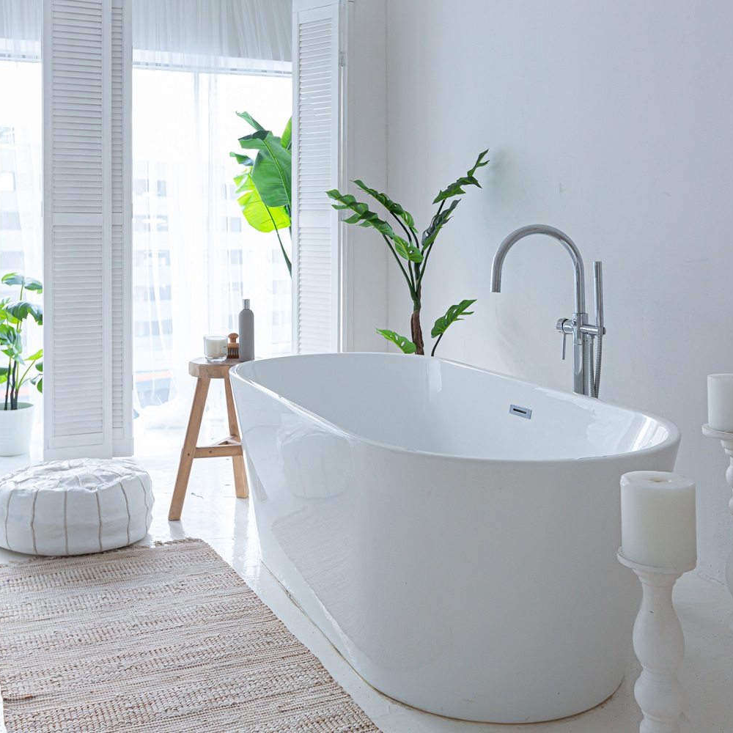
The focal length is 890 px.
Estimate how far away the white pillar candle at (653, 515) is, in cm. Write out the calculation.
Opposite edges: (657, 471), (657, 567)
True size ~ 13.9 cm
Size in the image = 567 - 471 = 96 px
Depth = focal length * true size / size in the image = 890 * 13.9 / 96 = 128.9 cm
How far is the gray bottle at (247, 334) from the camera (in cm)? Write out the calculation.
Opposite edges: (246, 298), (246, 361)
True size ~ 24.9 cm
Size in the image = 361 - 298 = 63 px
Depth = focal length * true size / size in the image = 890 * 24.9 / 63 = 351.8 cm
